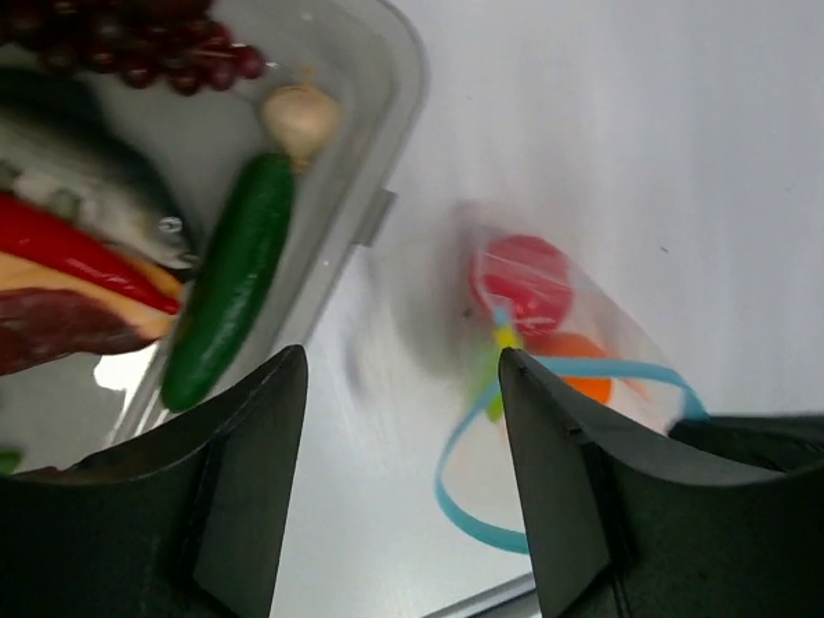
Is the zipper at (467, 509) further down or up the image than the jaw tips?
down

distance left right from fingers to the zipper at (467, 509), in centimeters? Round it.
right by 5

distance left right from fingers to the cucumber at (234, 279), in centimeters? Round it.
left by 11

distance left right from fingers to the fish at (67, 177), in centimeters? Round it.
left by 19

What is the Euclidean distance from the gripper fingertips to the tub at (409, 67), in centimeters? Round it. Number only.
21

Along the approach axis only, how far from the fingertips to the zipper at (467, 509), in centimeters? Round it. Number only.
7

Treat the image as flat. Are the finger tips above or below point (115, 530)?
above

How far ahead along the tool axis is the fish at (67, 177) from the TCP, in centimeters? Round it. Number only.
15

